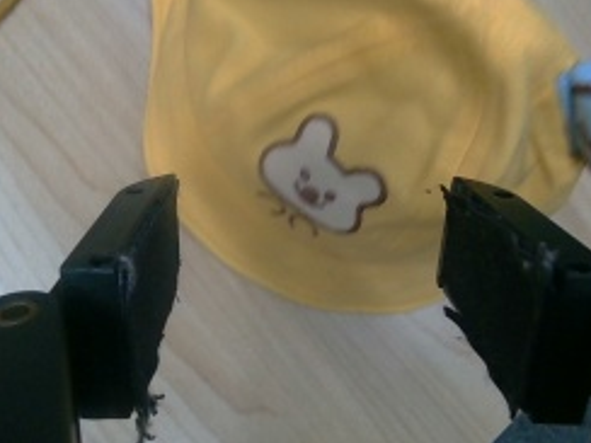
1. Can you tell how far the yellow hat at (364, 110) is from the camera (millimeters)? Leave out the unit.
176
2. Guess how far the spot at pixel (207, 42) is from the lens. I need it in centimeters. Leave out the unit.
19.5
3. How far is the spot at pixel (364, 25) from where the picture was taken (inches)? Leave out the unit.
6.7
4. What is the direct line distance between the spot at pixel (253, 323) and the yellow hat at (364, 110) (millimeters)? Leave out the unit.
127
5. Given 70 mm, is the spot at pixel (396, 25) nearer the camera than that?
Nope.
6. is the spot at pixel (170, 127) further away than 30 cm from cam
Nope.
